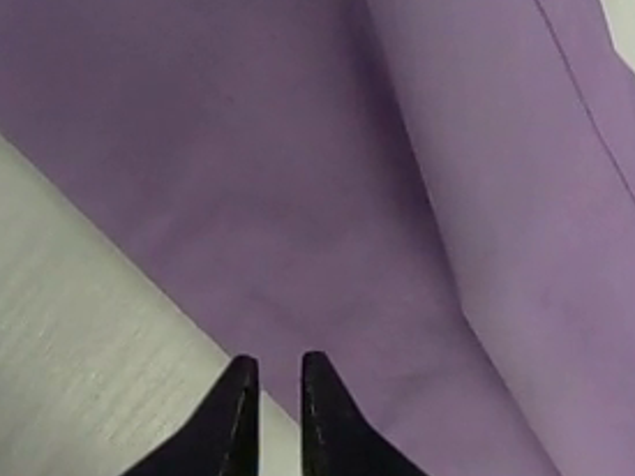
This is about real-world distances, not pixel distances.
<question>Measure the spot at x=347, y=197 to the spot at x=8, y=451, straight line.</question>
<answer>3.7 inches</answer>
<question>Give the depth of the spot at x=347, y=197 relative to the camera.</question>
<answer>8.2 inches</answer>
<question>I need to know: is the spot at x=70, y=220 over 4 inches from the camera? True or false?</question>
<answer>true</answer>
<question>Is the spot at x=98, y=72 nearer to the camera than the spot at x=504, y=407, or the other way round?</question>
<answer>the spot at x=98, y=72</answer>
